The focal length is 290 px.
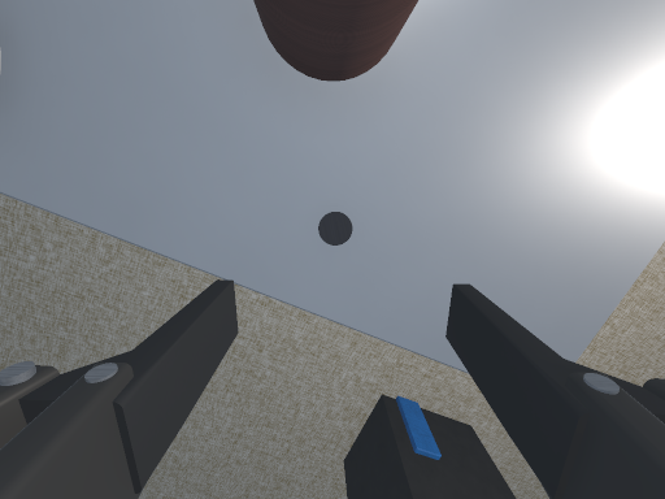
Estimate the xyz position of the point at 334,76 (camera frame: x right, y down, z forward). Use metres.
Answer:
(0.001, -0.104, 0.171)

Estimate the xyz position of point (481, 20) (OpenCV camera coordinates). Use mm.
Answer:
(92, -142, 177)

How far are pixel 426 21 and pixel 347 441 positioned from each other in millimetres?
1659

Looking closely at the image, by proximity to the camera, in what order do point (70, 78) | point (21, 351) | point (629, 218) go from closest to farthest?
1. point (70, 78)
2. point (629, 218)
3. point (21, 351)

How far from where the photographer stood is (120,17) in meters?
0.17

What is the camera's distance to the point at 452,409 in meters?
1.41

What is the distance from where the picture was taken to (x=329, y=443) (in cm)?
142.1

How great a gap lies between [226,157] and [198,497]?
6.358 ft

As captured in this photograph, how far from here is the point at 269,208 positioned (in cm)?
19.9

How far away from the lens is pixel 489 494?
1073mm

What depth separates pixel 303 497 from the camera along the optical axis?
1501 mm

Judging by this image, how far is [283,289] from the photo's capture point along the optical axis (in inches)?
8.46

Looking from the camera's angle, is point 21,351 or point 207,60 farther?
point 21,351

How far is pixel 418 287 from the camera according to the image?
0.724 ft

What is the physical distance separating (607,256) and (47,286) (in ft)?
5.39

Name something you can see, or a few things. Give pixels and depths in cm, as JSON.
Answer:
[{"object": "coin", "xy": [335, 228], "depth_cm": 20.3}]

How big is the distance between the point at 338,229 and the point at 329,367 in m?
1.24

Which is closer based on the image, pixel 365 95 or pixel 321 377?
pixel 365 95
